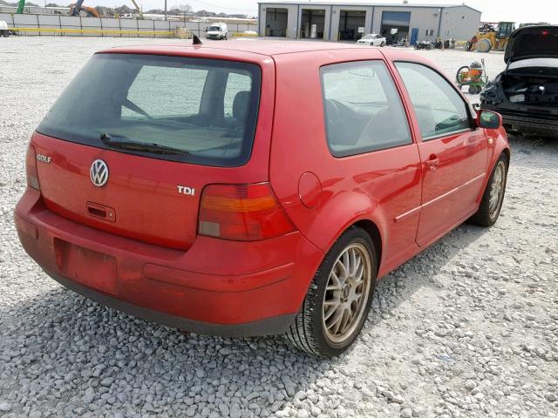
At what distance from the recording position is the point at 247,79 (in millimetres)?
2455

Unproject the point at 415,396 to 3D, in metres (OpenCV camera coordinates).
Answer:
(0.69, 0.96, 2.66)

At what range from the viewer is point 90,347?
9.62 ft

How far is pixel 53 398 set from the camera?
8.29 ft

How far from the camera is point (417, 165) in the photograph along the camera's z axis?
3301mm

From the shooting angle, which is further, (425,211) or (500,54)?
(500,54)

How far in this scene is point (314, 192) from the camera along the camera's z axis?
2480 mm

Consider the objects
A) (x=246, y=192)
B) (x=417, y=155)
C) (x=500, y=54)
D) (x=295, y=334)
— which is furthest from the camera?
(x=500, y=54)

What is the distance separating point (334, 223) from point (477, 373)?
1.20 meters

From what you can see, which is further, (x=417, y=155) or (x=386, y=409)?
(x=417, y=155)

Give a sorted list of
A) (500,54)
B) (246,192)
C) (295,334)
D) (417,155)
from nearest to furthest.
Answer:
1. (246,192)
2. (295,334)
3. (417,155)
4. (500,54)

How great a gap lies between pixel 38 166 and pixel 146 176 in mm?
842

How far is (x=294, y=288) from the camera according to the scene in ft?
8.05

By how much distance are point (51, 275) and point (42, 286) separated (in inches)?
35.1

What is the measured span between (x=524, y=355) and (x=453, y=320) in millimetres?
475

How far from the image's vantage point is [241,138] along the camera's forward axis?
232 cm

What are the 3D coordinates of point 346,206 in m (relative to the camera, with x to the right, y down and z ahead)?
(0.34, -0.01, 2.65)

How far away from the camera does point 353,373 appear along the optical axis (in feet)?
9.25

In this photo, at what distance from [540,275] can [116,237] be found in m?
3.26

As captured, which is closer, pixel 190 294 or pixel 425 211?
pixel 190 294

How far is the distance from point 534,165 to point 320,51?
19.5 ft

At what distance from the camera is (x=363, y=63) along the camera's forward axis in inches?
123

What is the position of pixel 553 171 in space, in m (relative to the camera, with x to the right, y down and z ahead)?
(3.84, -0.53, 7.32)
